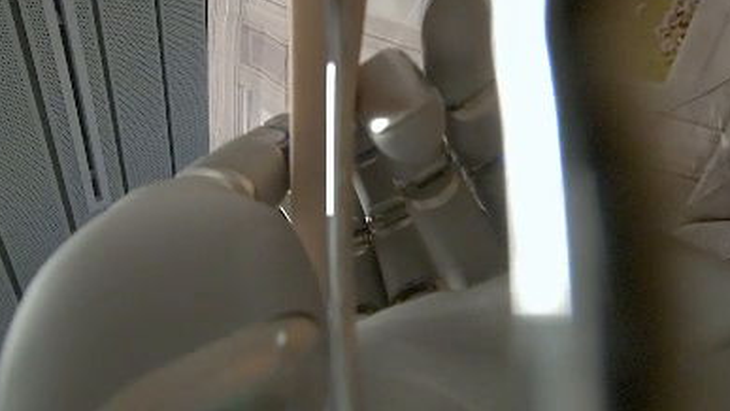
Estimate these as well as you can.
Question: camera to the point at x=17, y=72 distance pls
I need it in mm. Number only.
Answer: 1146

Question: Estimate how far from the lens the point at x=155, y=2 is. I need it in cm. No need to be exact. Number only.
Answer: 138

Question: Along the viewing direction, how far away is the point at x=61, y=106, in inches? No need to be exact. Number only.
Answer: 50

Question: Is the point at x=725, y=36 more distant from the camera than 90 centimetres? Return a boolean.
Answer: False

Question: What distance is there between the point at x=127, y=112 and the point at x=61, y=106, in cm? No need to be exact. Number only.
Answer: 21

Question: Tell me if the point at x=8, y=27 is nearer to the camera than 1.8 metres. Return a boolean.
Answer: True

